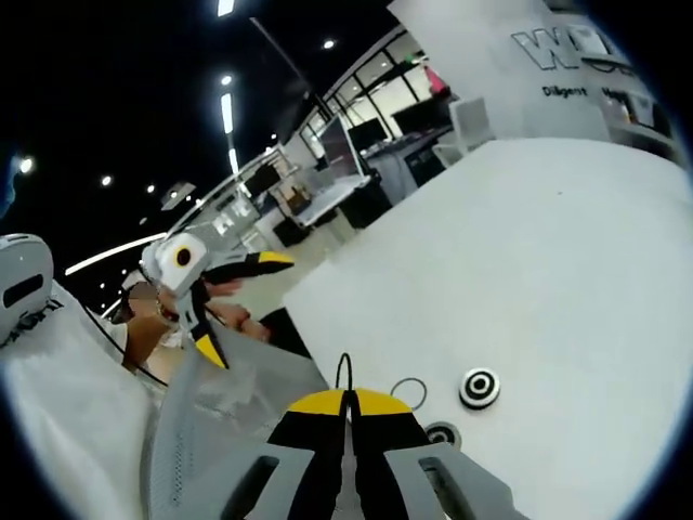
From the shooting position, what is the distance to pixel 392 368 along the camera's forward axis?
10.65 inches

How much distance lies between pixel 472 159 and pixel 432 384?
0.839 metres

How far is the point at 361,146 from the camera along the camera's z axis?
7.693ft

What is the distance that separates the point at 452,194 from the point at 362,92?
148.96 inches

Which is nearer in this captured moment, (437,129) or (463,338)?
(463,338)

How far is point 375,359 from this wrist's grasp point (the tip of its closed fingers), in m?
0.183

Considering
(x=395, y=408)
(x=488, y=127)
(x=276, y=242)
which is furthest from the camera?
(x=276, y=242)

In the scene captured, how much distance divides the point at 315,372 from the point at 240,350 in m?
0.132

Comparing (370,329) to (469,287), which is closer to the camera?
(469,287)

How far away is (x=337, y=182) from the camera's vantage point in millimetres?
919

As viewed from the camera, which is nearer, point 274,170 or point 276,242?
point 274,170

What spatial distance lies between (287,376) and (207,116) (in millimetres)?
3614

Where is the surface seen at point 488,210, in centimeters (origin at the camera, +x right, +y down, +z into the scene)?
(30.1, -14.0, 41.5)

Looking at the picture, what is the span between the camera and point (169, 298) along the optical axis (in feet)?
0.828

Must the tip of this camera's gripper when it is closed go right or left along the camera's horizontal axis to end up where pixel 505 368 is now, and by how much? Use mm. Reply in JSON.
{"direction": "right", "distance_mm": 161}

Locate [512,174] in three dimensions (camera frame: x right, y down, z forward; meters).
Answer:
(0.455, -0.280, 0.474)

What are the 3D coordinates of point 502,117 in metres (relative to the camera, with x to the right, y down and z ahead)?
(1.188, -1.223, 1.153)

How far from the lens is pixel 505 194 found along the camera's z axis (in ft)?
1.405

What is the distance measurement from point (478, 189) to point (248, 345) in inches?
24.87

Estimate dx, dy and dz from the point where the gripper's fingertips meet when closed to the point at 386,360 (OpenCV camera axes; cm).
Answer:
(4.4, 5.1, 16.2)

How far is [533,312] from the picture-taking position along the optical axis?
0.691 feet

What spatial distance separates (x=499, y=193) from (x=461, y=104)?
120.2 cm

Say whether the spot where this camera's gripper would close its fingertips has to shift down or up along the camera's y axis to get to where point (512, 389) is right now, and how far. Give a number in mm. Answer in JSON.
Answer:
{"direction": "down", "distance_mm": 53}

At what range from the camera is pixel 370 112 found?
324.1 centimetres

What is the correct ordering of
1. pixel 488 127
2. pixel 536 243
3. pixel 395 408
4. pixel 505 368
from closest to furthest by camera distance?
pixel 395 408 < pixel 505 368 < pixel 536 243 < pixel 488 127

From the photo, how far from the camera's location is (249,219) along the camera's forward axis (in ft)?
15.296

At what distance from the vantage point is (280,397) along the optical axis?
0.888 feet
